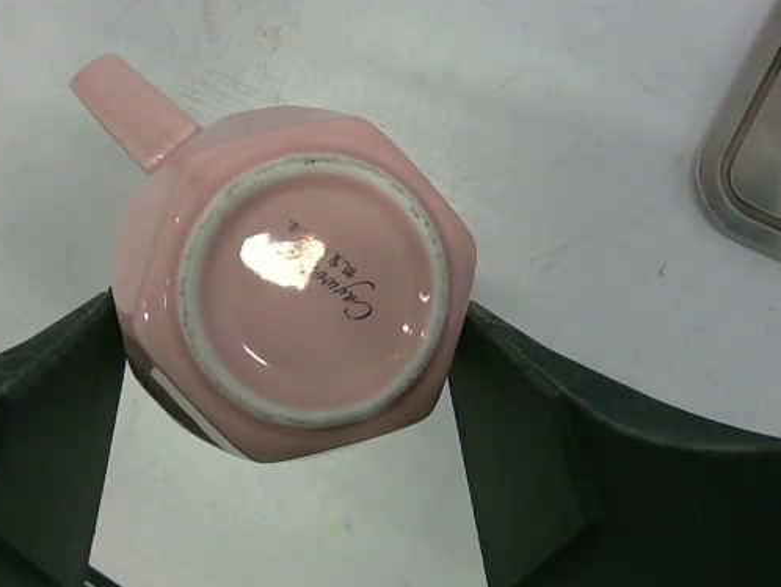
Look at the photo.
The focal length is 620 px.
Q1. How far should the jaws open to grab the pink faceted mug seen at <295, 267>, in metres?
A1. About 0.068 metres across.

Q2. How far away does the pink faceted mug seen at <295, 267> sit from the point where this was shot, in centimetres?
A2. About 10.8 centimetres.

